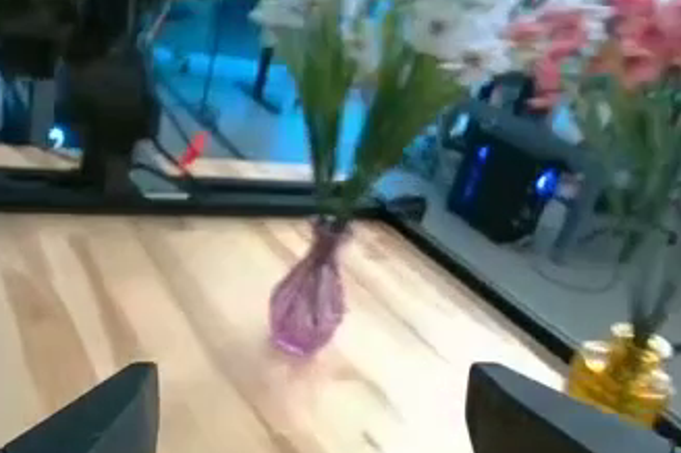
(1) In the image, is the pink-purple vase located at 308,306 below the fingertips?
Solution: no
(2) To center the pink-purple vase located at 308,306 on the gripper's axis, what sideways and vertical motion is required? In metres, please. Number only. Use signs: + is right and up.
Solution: 0.021, -0.152
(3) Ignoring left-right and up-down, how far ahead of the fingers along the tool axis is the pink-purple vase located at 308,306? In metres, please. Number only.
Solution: 0.406
